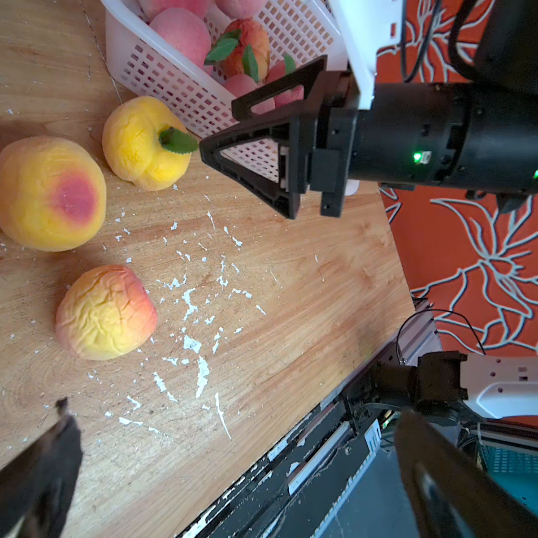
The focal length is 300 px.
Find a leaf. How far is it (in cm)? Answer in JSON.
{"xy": [177, 141], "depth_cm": 26.6}
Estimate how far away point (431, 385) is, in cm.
44.0
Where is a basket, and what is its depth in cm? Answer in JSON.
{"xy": [153, 70], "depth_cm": 28.3}
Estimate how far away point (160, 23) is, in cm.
29.8
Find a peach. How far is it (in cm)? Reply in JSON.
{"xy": [105, 312], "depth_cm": 21.4}
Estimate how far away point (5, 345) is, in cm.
22.8
